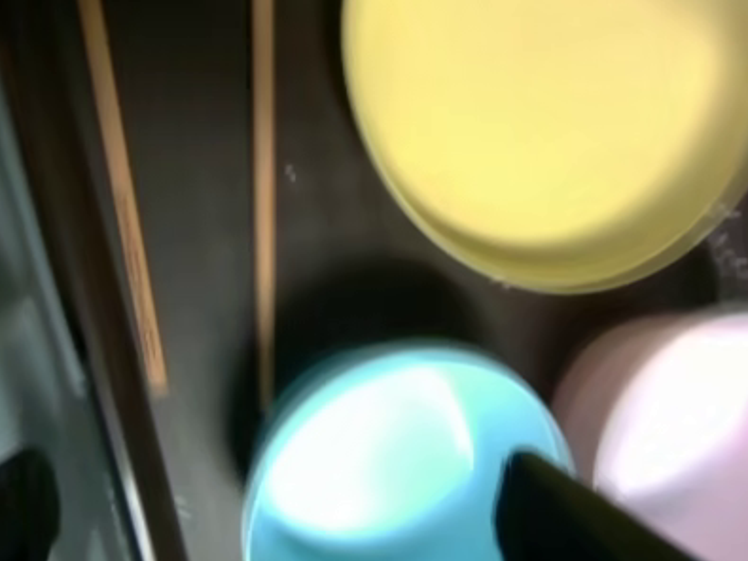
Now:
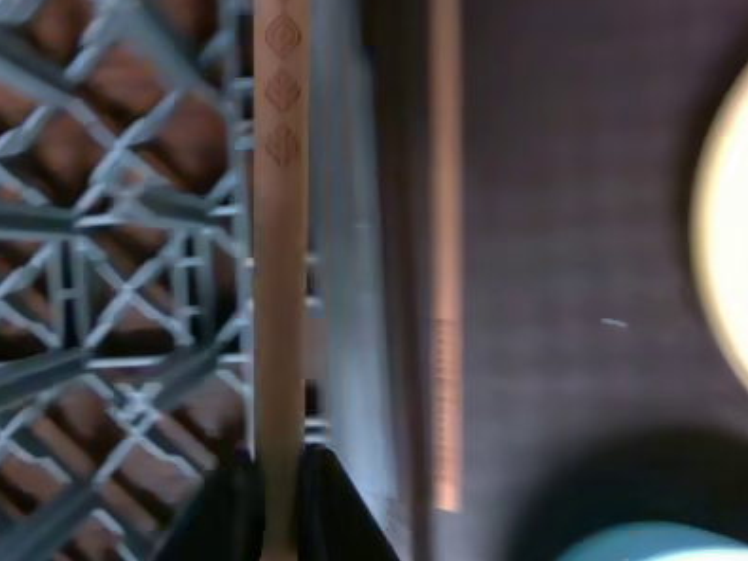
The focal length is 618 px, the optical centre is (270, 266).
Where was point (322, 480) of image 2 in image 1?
on the gripper
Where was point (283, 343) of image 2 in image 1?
moved
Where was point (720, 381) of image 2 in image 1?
[389, 213]
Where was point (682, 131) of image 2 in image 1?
out of view
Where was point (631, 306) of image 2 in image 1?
[304, 154]
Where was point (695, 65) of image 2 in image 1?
out of view
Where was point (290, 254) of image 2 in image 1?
moved
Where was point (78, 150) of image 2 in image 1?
out of view
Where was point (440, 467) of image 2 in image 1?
[148, 346]
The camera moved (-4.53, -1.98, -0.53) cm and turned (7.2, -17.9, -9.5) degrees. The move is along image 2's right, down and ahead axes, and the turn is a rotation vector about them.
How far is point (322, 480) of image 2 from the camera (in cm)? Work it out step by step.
Match in image 1: it moves with the camera, so can't triangulate
Depth by eye ≈ 8.1 cm
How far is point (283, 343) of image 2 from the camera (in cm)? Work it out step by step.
Match in image 1: it moved, so can't triangulate
Depth by eye ≈ 9.0 cm
